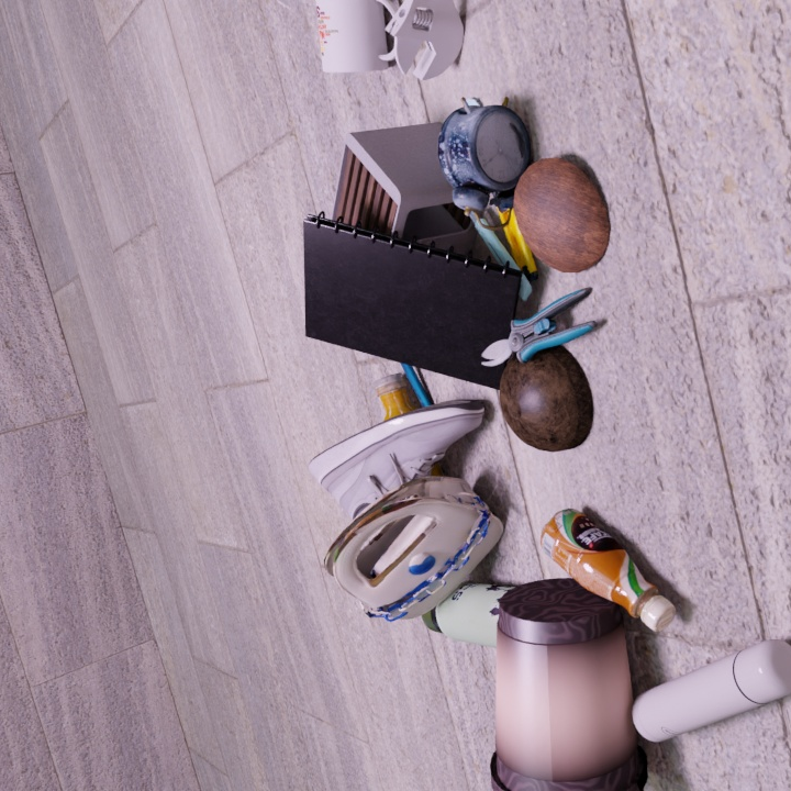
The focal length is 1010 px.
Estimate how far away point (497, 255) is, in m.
1.054
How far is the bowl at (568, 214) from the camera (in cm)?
96.8
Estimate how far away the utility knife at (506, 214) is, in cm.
105.8
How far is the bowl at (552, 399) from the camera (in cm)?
107.0
